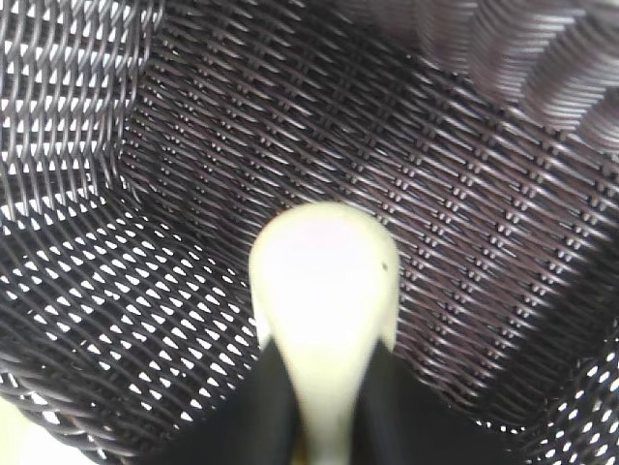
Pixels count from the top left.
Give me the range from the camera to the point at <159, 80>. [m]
0.217
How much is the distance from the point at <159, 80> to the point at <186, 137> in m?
0.027
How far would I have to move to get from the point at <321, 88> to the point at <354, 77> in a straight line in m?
0.014
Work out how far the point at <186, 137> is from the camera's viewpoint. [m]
0.219
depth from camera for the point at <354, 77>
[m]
0.197
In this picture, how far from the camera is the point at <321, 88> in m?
0.201
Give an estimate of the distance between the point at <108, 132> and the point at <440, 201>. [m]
0.149
